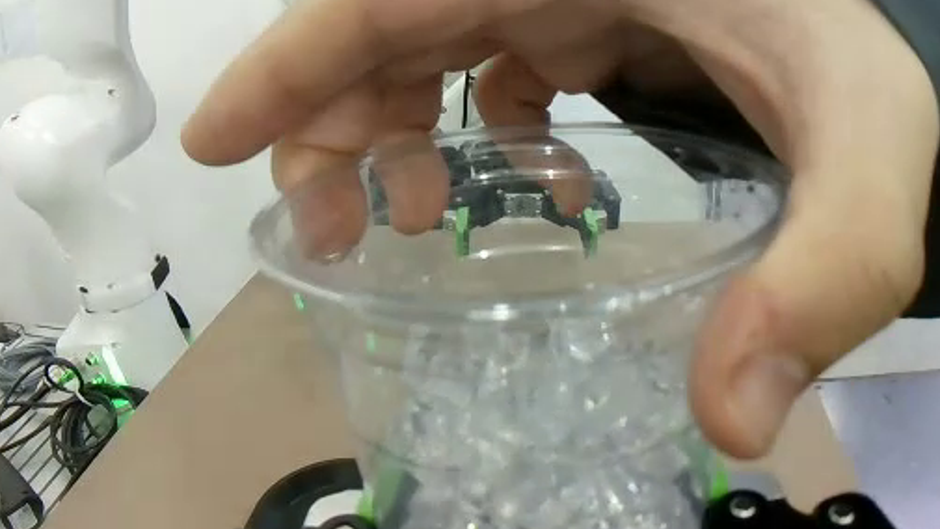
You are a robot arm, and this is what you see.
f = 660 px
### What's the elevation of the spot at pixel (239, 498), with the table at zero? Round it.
0 cm

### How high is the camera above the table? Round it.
34 cm

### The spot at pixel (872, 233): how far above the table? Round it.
30 cm

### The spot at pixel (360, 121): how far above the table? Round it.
31 cm

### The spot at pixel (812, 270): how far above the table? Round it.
30 cm

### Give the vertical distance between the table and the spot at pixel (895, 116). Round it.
31 cm

